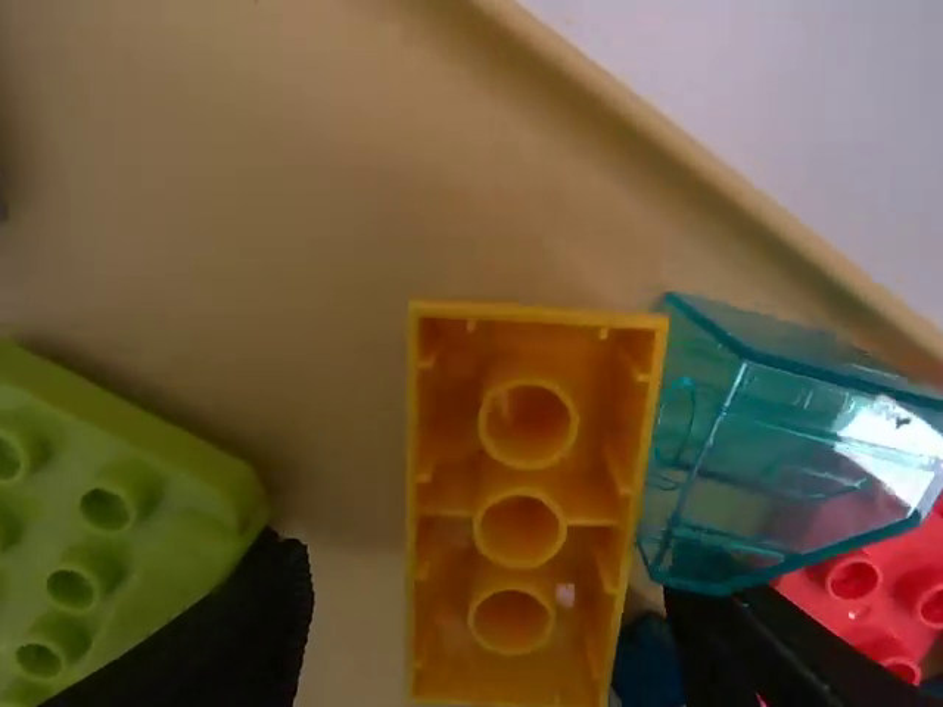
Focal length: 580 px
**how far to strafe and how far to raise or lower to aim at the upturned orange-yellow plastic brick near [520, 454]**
0.4cm to the right, 3.0cm up

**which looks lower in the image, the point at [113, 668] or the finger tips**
the point at [113, 668]

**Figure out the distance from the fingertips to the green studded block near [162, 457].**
5.3cm

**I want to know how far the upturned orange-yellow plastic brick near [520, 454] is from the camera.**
7.3cm

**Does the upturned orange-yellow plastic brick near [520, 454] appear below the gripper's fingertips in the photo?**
no

